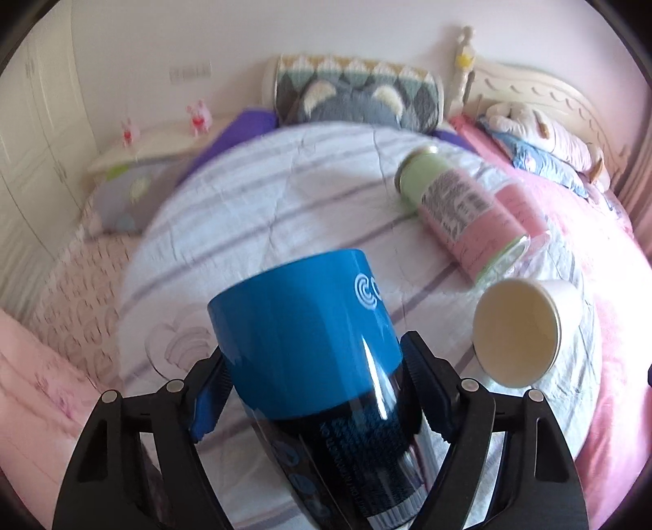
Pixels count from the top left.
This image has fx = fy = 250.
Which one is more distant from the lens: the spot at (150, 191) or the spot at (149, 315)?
the spot at (150, 191)
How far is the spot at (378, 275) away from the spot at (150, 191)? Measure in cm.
92.9 centimetres
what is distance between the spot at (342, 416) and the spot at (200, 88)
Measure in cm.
144.5 centimetres
